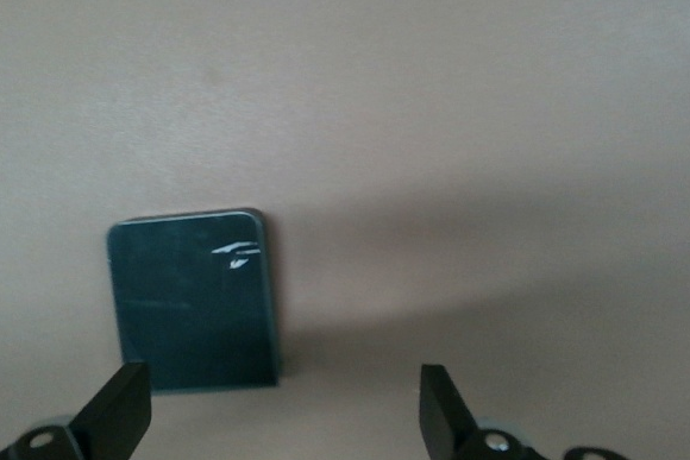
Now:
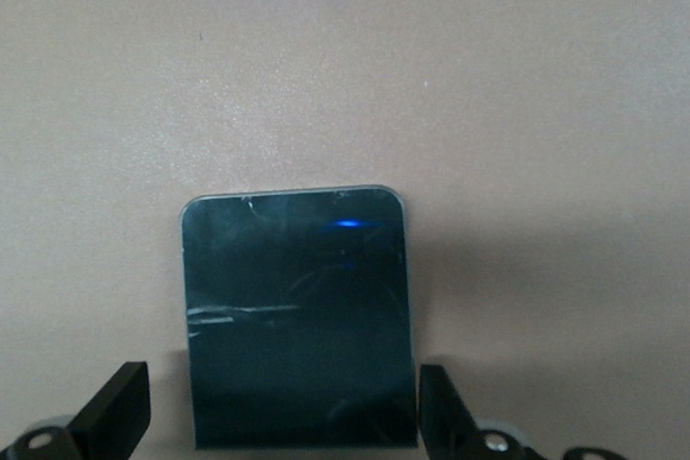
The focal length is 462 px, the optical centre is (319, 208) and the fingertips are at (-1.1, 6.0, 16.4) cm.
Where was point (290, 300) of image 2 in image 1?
[186, 292]
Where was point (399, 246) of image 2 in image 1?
[257, 254]
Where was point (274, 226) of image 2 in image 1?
[172, 242]
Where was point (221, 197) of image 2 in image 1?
[134, 223]
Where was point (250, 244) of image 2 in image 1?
[156, 255]
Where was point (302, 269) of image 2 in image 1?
[193, 271]
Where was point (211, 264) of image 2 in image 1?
[129, 270]
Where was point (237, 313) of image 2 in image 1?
[151, 303]
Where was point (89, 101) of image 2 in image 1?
[33, 149]
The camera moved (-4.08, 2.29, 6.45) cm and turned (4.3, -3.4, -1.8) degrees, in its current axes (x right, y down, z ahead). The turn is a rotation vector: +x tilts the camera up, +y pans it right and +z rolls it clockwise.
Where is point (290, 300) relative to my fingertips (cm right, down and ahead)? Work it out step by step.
In image 1: (186, 292)
Lens distortion: small
With the camera's turn undone = (186, 292) rotated by (-4.3, 3.4, 1.8) degrees = (210, 323)
Shift in x = 210 - 290 = -80 px
Pixels from centre = 210 - 319 = -109 px
Depth = (focal length * move right - pixels from centre * move ahead) / shift = (462 * (-4.08) - (-109) * 6.45) / (-80) = (-1884.96 - (-703.05)) / (-80) = -1181.91 / (-80) = 14.8 cm
Right of the camera = (x - centre x) * depth / focal length = (290 - 319) * 14.8 / 462 = -0.9 cm
Down from the camera = (y - centre y) * depth / focal length = (300 - 208) * 14.8 / 462 = 2.9 cm
From the fingertips = (right, down, depth) - fingertips = (-0.9, 2.9, 14.8) - (-1.1, 6.0, 16.4) = (0.2, -3.1, -1.6) cm
Between the fingers? no
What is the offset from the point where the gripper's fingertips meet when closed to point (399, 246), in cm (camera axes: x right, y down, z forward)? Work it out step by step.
In image 1: (257, 254)
Lens distortion: small
With the camera's turn undone = (257, 254) rotated by (-4.3, 3.4, 1.8) degrees = (282, 287)
Shift in x = 282 - 399 = -117 px
Pixels from centre = 282 - 319 = -37 px
Depth = (focal length * move right - pixels from centre * move ahead) / shift = (462 * (-4.08) - (-37) * 6.45) / (-117) = (-1884.96 - (-238.65)) / (-117) = -1646.31 / (-117) = 14.1 cm
Right of the camera = (x - centre x) * depth / focal length = (399 - 319) * 14.1 / 462 = 2.4 cm
Down from the camera = (y - centre y) * depth / focal length = (246 - 208) * 14.1 / 462 = 1.2 cm
From the fingertips = (right, down, depth) - fingertips = (2.4, 1.2, 14.1) - (-1.1, 6.0, 16.4) = (3.5, -4.8, -2.3) cm
Between the fingers? no
